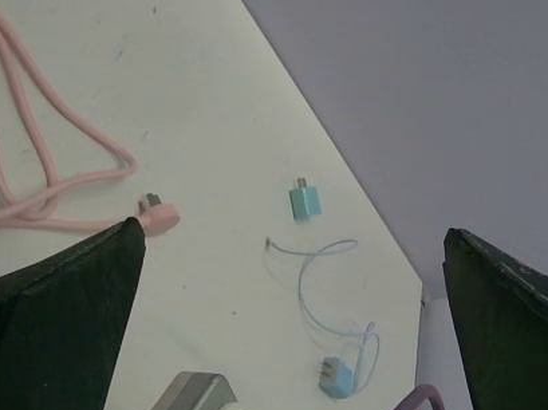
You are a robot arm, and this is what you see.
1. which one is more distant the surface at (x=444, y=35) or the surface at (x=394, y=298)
The surface at (x=394, y=298).
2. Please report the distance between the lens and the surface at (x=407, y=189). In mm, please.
944 millimetres.
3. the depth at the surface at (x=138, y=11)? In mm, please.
575 millimetres.
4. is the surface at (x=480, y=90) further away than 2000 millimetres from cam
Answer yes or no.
No.
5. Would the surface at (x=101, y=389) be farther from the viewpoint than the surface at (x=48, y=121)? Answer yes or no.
No.
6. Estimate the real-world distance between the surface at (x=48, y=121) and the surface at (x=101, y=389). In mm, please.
385 millimetres.
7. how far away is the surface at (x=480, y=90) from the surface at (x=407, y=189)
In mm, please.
249 millimetres.
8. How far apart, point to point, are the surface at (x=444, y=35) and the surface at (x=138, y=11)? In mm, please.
406 millimetres.
